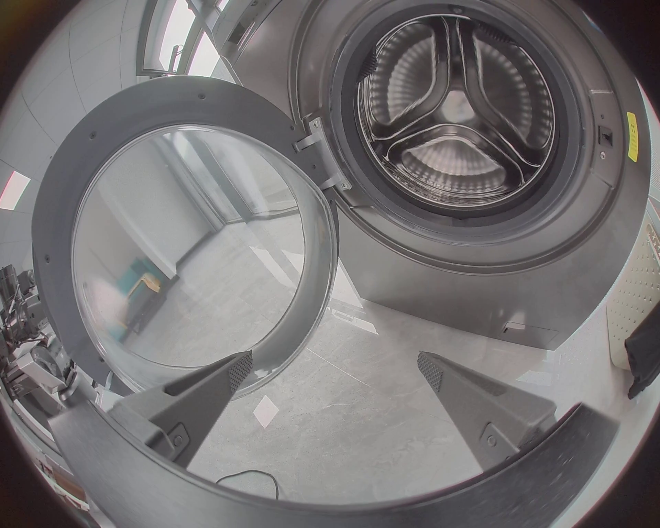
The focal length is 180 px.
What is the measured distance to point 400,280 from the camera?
15.72 inches

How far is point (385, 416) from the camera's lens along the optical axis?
0.333m

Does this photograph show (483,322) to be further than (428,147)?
No

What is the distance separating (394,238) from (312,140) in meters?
0.223

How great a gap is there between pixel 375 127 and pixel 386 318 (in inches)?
22.86

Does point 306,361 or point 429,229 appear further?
point 306,361

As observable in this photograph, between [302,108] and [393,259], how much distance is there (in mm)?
323

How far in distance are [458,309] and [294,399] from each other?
0.510 meters

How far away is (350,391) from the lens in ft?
1.353

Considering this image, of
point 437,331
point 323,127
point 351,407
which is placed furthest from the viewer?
point 437,331

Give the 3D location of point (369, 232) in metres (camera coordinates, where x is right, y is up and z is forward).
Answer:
(0.079, 0.062, 0.353)

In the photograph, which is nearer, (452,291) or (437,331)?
(452,291)

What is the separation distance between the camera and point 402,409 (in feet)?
1.083

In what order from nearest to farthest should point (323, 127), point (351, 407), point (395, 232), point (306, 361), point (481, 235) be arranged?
point (481, 235)
point (323, 127)
point (395, 232)
point (351, 407)
point (306, 361)

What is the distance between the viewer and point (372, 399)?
1.235 feet

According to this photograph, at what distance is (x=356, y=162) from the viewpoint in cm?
25.9

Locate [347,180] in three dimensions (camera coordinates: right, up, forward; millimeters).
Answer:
(30, 145, 293)

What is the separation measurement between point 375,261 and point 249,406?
626 mm

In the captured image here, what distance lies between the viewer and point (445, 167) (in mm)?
388

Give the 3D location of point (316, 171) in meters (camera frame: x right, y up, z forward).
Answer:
(-0.022, 0.150, 0.269)

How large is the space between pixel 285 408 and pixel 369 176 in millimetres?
633

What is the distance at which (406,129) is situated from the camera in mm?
392

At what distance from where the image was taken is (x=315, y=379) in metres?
0.478
